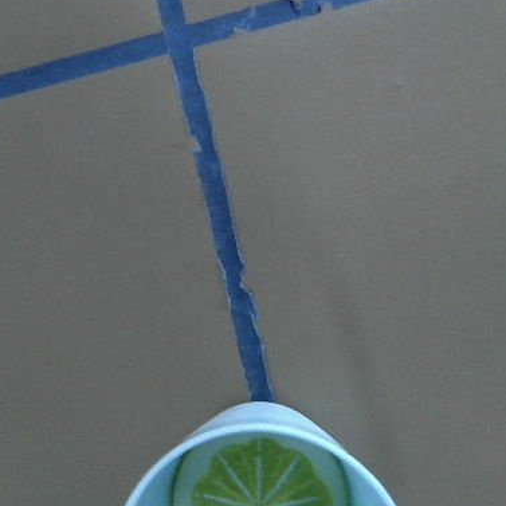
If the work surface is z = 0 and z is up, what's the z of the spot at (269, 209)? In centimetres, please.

0.0 centimetres

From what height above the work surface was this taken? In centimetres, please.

24.5 centimetres

